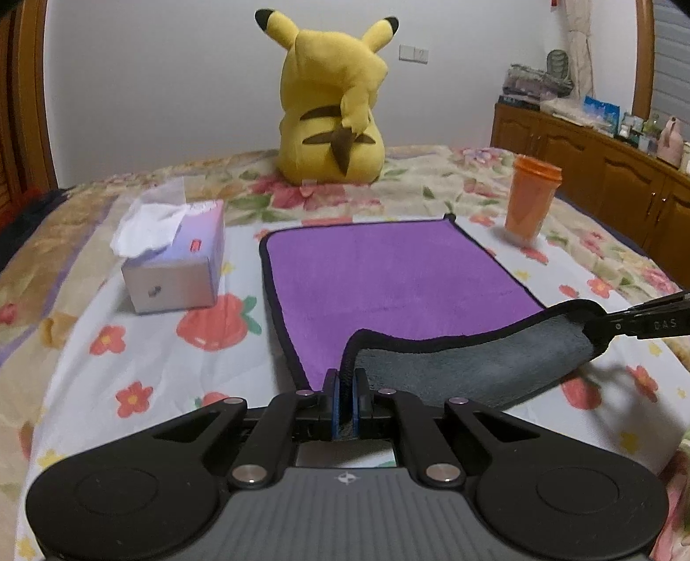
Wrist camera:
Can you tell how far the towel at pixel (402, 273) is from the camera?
In camera coordinates, the towel at pixel (402, 273) has a depth of 36.4 cm.
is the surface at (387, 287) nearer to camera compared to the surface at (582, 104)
Yes.
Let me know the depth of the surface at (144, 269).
The surface at (144, 269) sits 26.1 cm from the camera.
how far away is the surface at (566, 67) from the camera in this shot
In this image, the depth of the surface at (566, 67) is roughly 135.2 cm.
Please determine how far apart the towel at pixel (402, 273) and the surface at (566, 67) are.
The distance of the towel at pixel (402, 273) from the surface at (566, 67) is about 211.1 cm.
